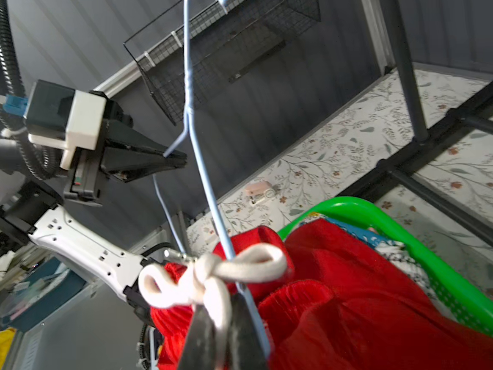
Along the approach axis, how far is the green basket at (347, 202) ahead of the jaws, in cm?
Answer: Approximately 28.5 centimeters.
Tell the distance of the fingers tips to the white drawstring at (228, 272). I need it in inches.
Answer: Approximately 0.6 inches.
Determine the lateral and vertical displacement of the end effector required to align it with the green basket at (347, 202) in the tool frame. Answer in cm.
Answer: 17.8 centimeters to the right / 16.9 centimeters down.
